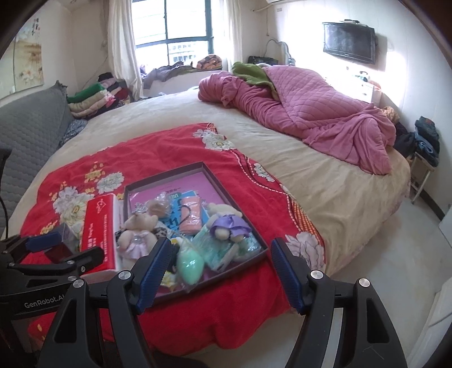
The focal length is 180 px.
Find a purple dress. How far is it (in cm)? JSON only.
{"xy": [228, 226], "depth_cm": 25.0}
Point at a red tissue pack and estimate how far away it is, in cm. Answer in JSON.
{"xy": [98, 229], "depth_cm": 24.1}
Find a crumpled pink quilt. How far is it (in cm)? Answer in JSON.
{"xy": [310, 113], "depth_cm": 61.6}
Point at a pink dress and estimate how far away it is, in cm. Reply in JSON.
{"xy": [138, 235], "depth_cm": 24.1}
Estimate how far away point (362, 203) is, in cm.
36.3
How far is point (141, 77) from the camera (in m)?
2.16
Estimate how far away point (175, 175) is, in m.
0.46
